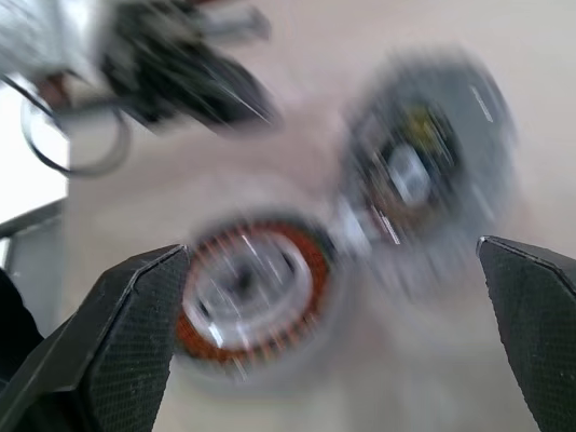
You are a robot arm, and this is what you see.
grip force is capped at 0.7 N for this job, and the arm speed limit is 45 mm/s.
From the camera's point of view, which is nearer: the spot at pixel (x=245, y=180) or the spot at pixel (x=225, y=63)? Reply in plain English.
Looking at the spot at pixel (x=245, y=180) and the spot at pixel (x=225, y=63), the camera sits closer to the spot at pixel (x=225, y=63).
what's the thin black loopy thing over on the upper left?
cable
camera to the spot at pixel (x=398, y=254) longer than camera to the spot at pixel (x=135, y=404)?
Yep.
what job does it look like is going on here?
it looks like round motor-like parts are being handled or assembled on a table.
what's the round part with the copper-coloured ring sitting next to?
another round part, greyish
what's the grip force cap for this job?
0.7 N
Okay, the spot at pixel (x=291, y=177) versus the spot at (x=255, y=305): which one's closer to the camera? Reply in plain English.
For the spot at pixel (x=291, y=177) versus the spot at (x=255, y=305), closer to the camera is the spot at (x=255, y=305).
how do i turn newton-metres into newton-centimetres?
multiply the newton-metres by 100 to get newton-centimetres.
What's the range from the camera to the spot at pixel (x=289, y=333)? Reply in plain English.
Judging by eye, the spot at pixel (x=289, y=333) is 7 inches from the camera.
